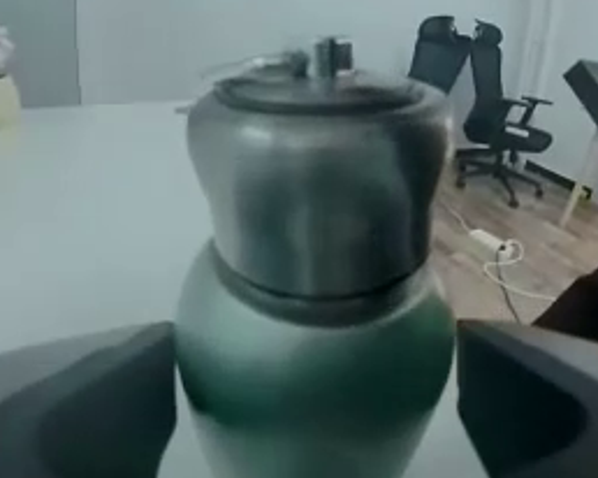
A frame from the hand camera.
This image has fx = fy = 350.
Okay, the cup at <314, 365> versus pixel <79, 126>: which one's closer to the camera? cup at <314, 365>
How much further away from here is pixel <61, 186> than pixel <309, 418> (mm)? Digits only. 252
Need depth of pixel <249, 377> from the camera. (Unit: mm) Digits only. 71
